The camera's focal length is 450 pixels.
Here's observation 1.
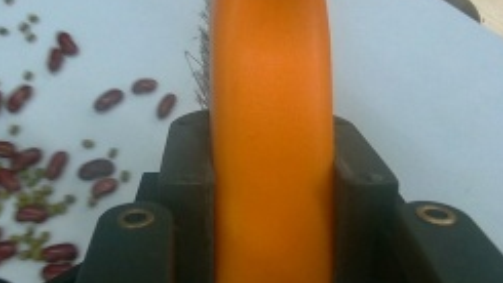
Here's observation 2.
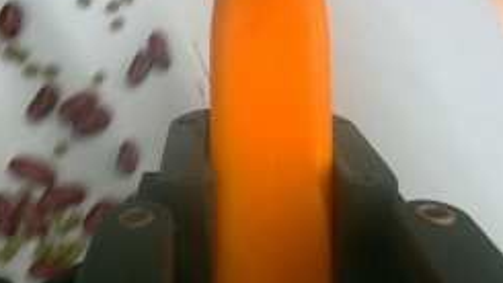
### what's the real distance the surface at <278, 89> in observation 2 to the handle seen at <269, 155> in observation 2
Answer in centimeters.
About 1.1 centimetres

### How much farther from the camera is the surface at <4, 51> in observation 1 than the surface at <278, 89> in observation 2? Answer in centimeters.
16.0 centimetres

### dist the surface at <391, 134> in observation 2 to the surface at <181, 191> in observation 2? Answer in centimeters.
About 17.4 centimetres

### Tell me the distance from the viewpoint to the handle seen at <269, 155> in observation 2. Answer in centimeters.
About 7.6 centimetres

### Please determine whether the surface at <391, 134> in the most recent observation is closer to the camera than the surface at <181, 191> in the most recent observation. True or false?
False

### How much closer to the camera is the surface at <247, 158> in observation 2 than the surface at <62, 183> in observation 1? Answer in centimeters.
13.5 centimetres

